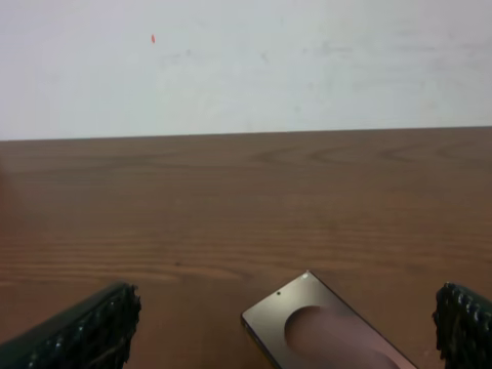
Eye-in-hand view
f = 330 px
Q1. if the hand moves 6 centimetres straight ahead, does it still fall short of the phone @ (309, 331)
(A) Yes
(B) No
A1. A

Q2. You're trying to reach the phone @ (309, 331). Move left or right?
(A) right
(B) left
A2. A

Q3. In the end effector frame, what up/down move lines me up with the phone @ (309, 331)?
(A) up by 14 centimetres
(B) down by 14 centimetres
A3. B

